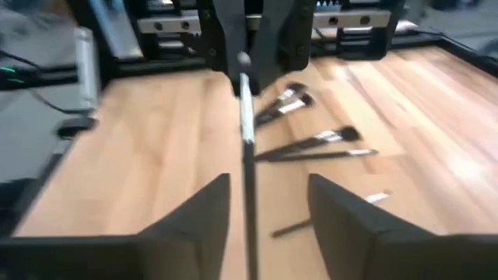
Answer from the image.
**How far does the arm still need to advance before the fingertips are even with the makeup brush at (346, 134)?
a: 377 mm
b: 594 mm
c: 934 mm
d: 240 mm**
d

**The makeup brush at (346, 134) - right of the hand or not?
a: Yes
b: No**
a

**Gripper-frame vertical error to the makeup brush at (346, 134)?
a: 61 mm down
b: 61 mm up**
a

